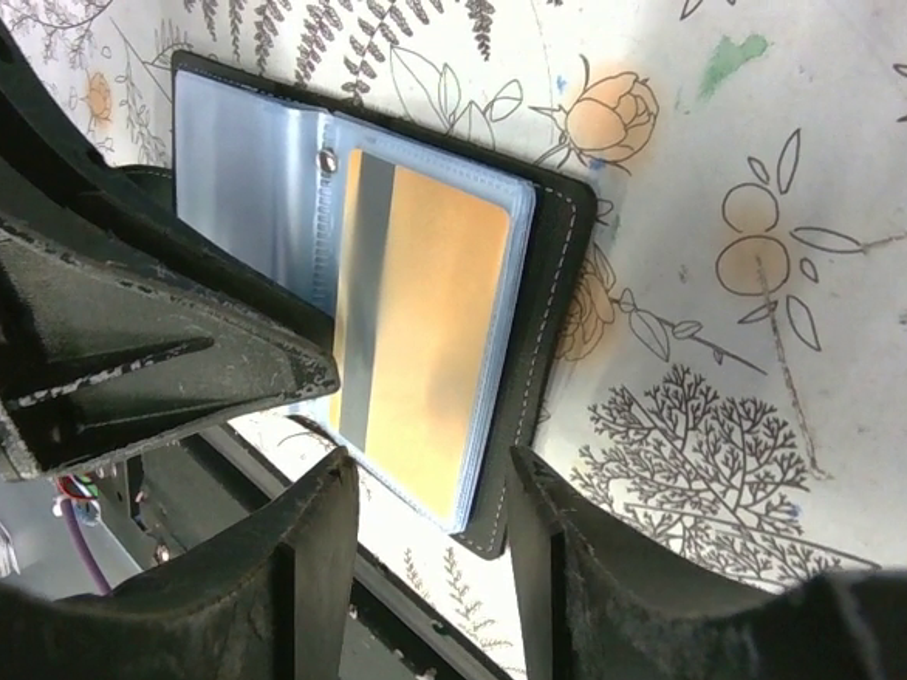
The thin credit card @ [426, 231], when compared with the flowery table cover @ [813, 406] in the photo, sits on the left.
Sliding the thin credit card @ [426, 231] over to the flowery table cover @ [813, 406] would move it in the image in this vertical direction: down.
